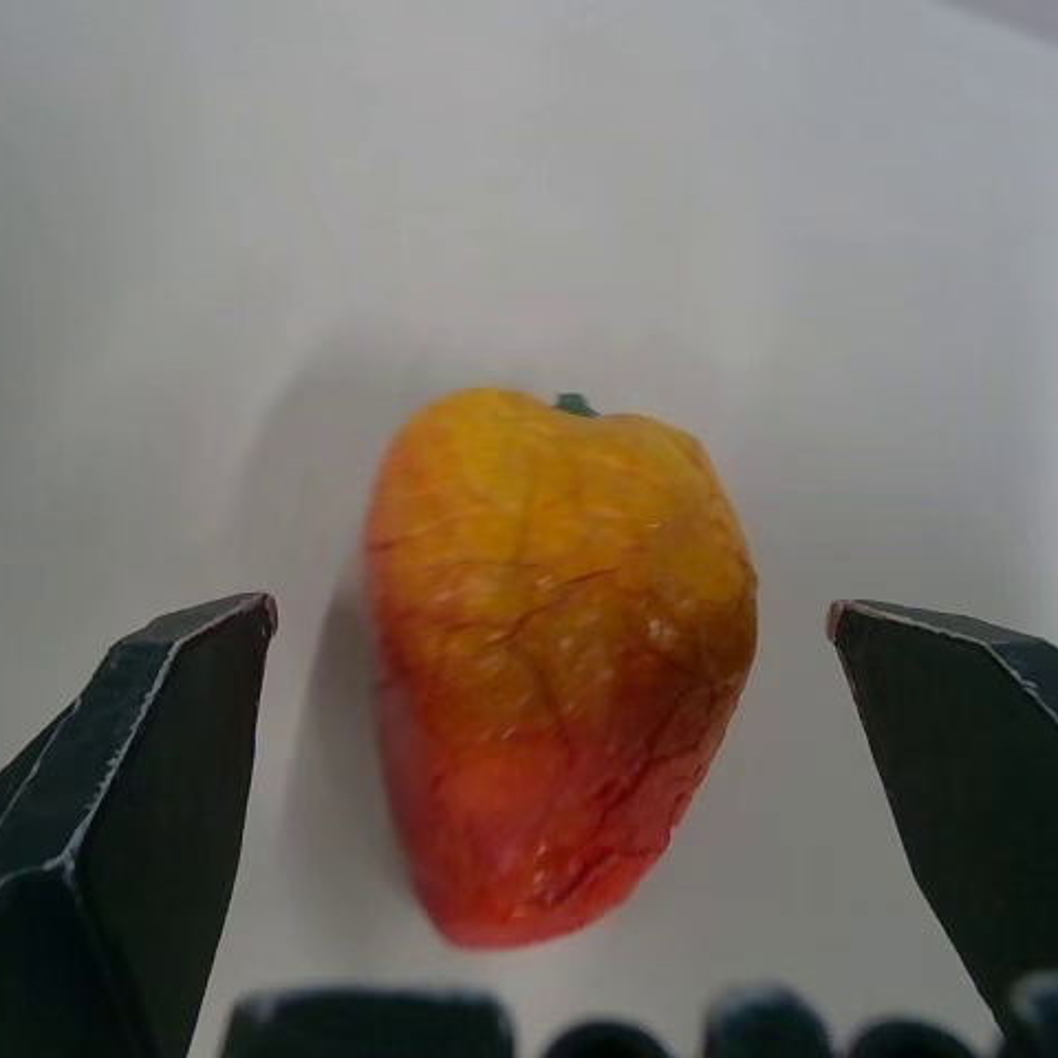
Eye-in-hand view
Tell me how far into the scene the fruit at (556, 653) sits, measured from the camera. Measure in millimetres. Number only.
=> 95
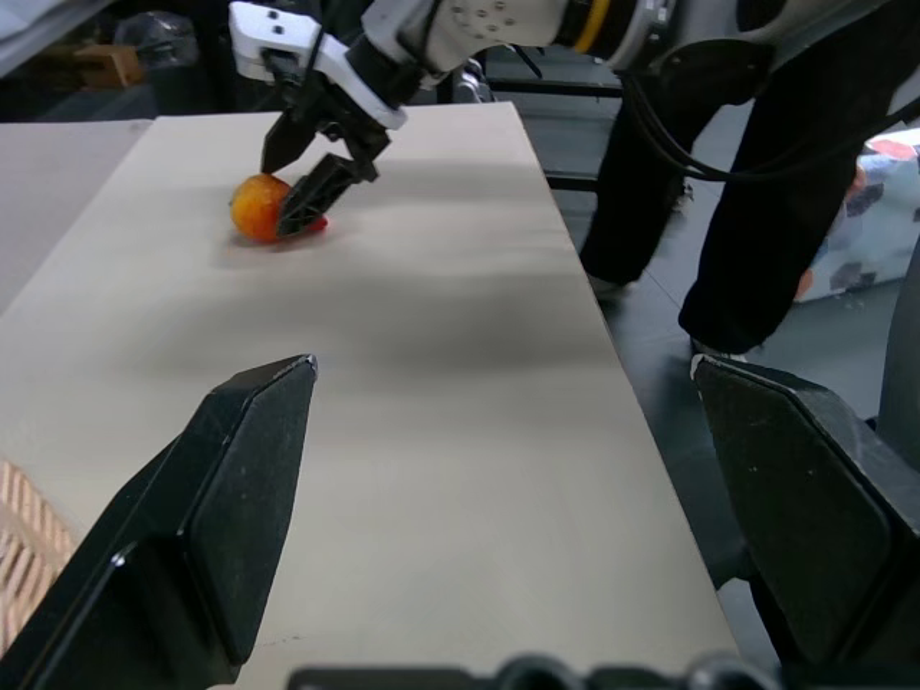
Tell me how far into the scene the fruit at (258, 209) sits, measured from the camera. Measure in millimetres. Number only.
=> 407
